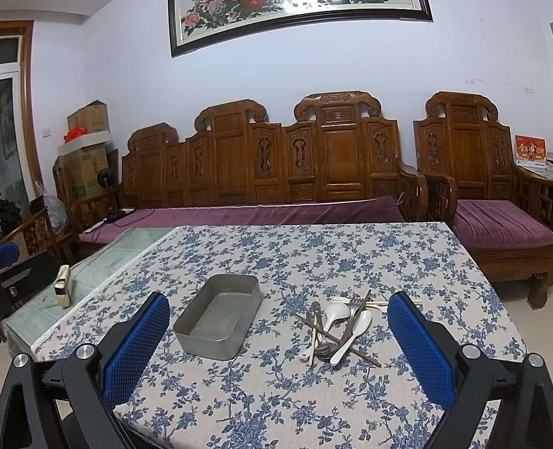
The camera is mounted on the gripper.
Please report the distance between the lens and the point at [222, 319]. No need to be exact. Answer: Roughly 535 mm.
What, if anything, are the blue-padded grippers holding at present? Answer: The grippers are not holding anything.
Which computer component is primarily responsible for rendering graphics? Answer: The graphics processing unit (GPU)
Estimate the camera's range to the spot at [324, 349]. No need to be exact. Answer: The spot at [324, 349] sits about 420 mm away.
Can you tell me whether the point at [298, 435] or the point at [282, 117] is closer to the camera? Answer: The point at [298, 435], it seems.
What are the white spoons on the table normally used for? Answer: Eating or serving food
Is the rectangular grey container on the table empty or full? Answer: The rectangular grey container is empty.
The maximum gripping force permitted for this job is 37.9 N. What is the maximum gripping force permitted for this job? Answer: The maximum gripping force permitted is 37.9 N.
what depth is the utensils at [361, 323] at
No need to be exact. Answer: Close to 474 mm.
